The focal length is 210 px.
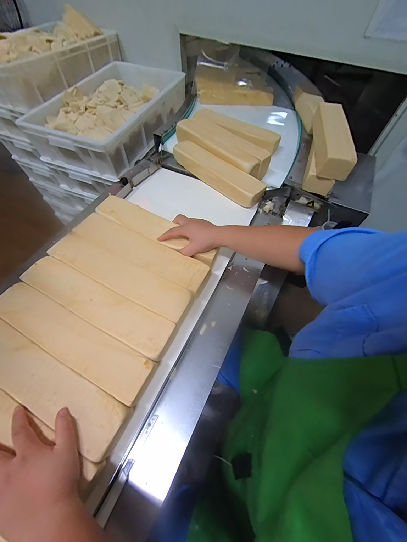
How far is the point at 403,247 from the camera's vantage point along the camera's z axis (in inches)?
9.52

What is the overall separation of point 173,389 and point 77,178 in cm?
89.2

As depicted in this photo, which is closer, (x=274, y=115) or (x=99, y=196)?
(x=99, y=196)

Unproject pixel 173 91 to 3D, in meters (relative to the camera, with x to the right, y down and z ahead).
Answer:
(-0.135, -0.820, 0.960)

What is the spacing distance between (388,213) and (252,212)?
0.83 m

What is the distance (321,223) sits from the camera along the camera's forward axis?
0.68 m

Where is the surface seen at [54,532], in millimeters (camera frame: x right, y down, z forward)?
(-163, 287, 230)

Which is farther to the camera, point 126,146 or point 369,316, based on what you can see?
point 126,146

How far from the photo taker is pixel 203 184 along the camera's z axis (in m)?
0.71

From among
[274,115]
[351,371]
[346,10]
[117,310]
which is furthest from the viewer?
[274,115]

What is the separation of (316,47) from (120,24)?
3.406 feet

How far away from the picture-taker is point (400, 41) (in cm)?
65.8

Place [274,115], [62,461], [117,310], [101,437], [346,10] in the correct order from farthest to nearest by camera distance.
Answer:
[274,115] → [346,10] → [117,310] → [101,437] → [62,461]

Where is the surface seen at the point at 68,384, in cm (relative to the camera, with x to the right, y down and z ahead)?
(-22.7, 19.2, 35.4)

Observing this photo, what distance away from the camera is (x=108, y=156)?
0.73m

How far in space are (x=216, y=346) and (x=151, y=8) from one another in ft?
5.05

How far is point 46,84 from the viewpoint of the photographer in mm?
888

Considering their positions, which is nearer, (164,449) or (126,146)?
(164,449)

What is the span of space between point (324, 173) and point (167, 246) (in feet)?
1.56

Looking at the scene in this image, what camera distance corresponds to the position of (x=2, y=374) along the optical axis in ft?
1.19

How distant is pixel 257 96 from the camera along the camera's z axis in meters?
1.00

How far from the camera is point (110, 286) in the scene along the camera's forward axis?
1.474ft

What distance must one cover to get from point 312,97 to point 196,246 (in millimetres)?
862
